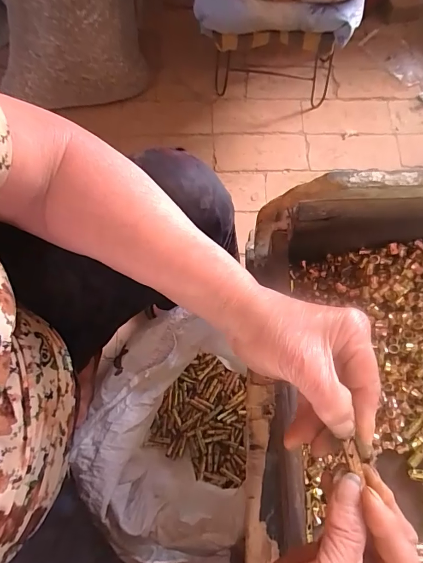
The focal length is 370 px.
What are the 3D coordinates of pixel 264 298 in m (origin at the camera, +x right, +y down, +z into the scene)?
(0.037, 0.012, 0.252)

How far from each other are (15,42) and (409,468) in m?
1.11

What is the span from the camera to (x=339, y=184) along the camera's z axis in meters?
0.29

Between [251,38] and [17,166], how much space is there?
2.458 feet

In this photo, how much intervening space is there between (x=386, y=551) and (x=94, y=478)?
0.38 meters

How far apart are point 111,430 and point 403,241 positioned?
0.42 m

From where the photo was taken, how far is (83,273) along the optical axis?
39.8 centimetres

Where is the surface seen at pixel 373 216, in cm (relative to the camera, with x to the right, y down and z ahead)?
(13.2, -5.2, 29.7)

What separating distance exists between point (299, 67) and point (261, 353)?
1101 mm

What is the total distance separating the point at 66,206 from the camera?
31.2cm

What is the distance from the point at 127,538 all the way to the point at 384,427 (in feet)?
1.15

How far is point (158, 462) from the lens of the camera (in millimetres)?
627

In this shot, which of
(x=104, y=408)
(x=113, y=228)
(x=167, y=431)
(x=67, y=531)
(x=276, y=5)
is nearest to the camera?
(x=113, y=228)

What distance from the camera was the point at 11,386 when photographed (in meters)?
0.33

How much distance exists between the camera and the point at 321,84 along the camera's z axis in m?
1.06

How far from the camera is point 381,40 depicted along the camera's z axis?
3.726 ft

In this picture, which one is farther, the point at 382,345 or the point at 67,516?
the point at 67,516

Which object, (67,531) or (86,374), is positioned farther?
(86,374)

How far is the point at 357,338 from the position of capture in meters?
0.23

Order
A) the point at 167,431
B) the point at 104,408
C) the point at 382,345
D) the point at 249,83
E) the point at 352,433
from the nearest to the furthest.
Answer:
the point at 352,433, the point at 382,345, the point at 104,408, the point at 167,431, the point at 249,83

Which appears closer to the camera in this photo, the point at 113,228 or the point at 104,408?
the point at 113,228

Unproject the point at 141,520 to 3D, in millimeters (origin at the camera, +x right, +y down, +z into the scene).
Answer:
(-85, 291, 440)

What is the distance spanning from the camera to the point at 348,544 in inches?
7.71
